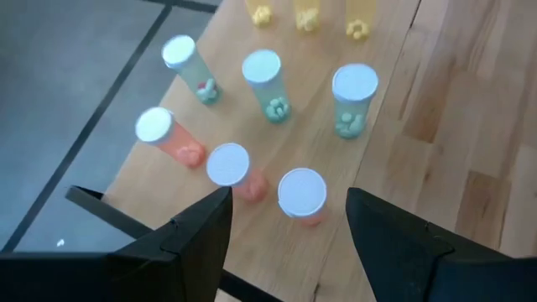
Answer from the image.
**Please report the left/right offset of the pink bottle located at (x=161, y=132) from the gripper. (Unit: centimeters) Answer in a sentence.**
I need to move sideways to line up with the pink bottle located at (x=161, y=132), and the move is 8.2 cm to the left.

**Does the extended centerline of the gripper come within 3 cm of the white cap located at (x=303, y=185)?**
yes

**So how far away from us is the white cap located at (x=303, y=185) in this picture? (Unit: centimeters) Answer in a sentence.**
Relative to the camera, the white cap located at (x=303, y=185) sits at a depth of 14.6 cm.

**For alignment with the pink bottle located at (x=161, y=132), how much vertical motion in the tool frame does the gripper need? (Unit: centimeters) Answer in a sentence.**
The gripper's vertical error to the pink bottle located at (x=161, y=132), expressed in its own frame, is 0.7 cm up.

